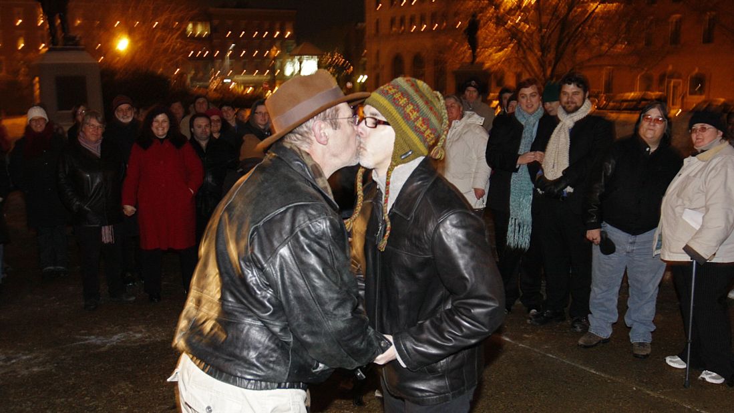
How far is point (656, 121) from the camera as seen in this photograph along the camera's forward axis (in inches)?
213

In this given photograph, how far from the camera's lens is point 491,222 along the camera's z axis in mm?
11727

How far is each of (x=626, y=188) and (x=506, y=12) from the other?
18734mm

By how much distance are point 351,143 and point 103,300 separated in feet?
19.1

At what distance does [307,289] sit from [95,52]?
34854 mm

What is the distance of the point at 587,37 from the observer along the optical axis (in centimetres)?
2514

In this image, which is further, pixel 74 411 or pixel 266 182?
pixel 74 411

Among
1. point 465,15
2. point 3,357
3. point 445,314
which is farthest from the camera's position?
point 465,15

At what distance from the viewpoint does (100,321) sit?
22.1 ft

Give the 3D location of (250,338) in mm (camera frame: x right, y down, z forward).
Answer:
(-401, 455, 2256)

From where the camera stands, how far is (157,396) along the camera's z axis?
502 centimetres

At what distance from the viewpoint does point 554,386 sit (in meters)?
5.14

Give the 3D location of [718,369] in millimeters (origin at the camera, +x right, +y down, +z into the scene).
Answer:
(2779, 1292, 5168)

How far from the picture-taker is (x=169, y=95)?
26.3 metres

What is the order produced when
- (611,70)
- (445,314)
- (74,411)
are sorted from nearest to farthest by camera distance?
1. (445,314)
2. (74,411)
3. (611,70)

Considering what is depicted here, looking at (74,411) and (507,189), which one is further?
(507,189)

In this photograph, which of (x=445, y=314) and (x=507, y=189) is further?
(x=507, y=189)

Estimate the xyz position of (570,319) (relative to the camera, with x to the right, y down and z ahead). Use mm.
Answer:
(2064, 1151, 6641)

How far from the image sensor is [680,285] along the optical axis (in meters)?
5.36

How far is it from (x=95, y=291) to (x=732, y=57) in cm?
4643

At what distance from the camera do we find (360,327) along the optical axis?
230cm

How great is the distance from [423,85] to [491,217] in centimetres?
986

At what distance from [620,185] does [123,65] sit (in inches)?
1210
